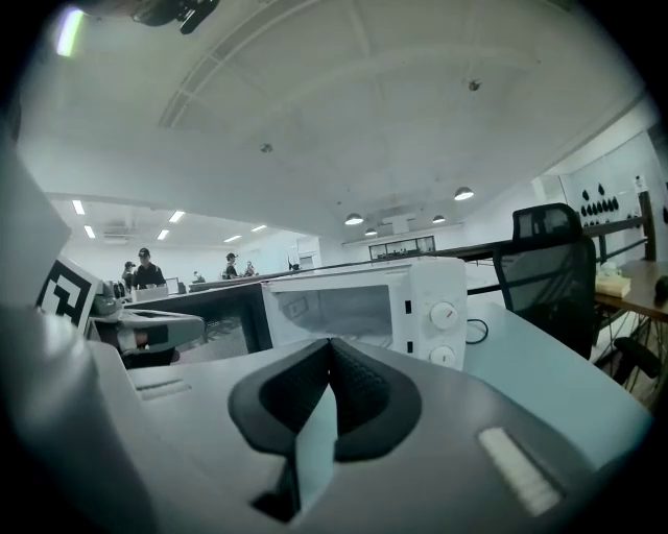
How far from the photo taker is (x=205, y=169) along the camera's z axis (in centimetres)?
171.5

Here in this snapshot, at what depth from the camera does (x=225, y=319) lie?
29.9cm

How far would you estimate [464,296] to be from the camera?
200 mm

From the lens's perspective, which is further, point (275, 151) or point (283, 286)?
point (275, 151)

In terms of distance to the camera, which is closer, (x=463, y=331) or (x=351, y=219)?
(x=463, y=331)

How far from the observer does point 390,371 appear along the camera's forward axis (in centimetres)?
6.3

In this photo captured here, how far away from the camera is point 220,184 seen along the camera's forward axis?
2.025 m

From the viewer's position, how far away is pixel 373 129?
218.1 centimetres

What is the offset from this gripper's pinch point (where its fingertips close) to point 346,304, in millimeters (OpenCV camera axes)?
(61, 101, 501)

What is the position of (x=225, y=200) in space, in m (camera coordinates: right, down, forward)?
(-1.770, -1.069, 2.250)

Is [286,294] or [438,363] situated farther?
[286,294]

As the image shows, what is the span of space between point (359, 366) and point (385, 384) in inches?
0.77

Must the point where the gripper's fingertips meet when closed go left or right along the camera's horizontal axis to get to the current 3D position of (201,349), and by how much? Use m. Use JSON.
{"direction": "left", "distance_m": 0.254}

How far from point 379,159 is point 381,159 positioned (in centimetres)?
4.6

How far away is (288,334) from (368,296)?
30.9cm

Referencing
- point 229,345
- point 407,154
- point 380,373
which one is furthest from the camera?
point 407,154

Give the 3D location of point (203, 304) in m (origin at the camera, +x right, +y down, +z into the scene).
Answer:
(-0.252, 0.077, 0.255)

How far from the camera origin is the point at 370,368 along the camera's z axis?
68 millimetres

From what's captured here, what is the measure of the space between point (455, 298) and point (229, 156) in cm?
293.1

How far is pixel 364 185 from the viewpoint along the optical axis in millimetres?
3664

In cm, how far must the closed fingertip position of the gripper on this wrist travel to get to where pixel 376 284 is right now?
19.9

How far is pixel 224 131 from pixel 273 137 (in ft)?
2.572

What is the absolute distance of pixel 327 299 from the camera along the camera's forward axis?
0.634 meters

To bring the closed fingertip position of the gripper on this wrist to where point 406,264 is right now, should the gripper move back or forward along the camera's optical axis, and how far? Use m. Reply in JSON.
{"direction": "forward", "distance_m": 0.154}

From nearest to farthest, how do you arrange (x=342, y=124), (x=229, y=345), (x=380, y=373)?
(x=380, y=373) → (x=229, y=345) → (x=342, y=124)

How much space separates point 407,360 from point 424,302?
18.6 centimetres

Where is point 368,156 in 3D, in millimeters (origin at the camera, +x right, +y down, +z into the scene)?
(740, -2170, 2785)
